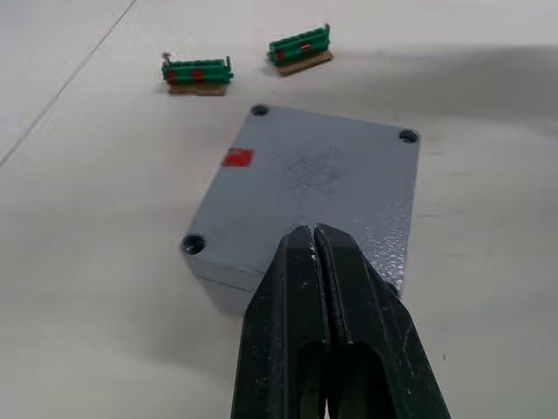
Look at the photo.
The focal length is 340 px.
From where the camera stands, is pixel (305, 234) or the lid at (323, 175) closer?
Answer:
Pixel (305, 234).
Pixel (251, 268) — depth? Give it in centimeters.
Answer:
Approximately 10.1 centimeters.
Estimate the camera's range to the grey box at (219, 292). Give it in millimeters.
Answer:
Approximately 123 millimeters.
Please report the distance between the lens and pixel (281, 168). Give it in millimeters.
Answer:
Approximately 124 millimeters.
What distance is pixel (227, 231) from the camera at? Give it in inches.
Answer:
Approximately 4.3 inches.
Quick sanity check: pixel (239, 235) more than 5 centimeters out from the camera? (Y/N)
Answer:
Y.
